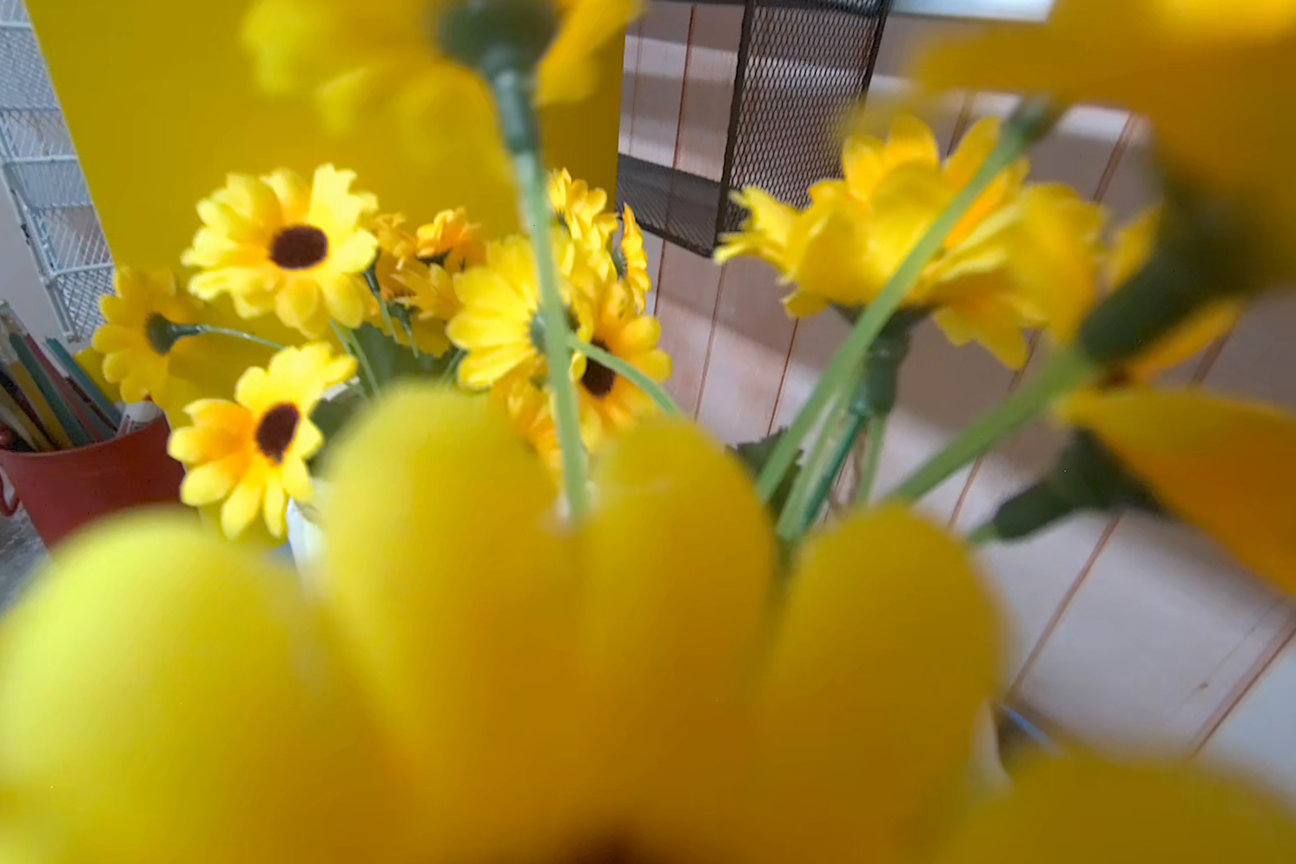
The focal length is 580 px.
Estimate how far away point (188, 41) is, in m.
0.16
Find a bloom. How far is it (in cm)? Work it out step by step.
Position in the image: (281, 244)
Edge pixels: (278, 170), (281, 320)
Apparent size = sqrt((281 - 278)**2 + (320 - 170)**2) = 150 px
Actual size ~ 3.5 cm
Distance from the camera = focal length * actual size / apparent size = 580 * 3.5 / 150 = 13.5 cm
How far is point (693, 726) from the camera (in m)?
0.05
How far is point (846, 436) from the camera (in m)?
0.09
